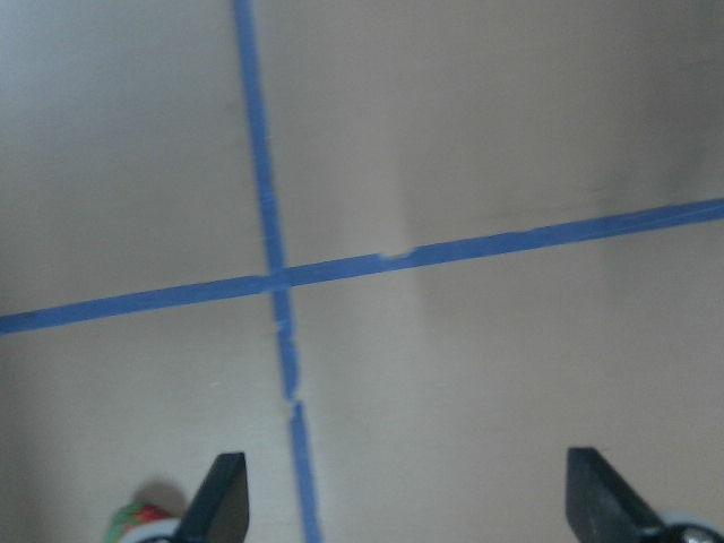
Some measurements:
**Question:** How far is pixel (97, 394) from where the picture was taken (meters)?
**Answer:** 0.279 meters from the camera.

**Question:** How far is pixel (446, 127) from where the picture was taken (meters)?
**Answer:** 0.255 meters from the camera.

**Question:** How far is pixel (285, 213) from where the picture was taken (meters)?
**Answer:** 0.264 meters from the camera.

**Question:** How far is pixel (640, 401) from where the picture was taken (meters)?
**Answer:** 0.254 meters from the camera.

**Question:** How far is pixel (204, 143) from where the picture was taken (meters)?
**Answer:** 0.266 meters from the camera.

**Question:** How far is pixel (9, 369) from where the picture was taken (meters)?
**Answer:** 0.283 meters from the camera.

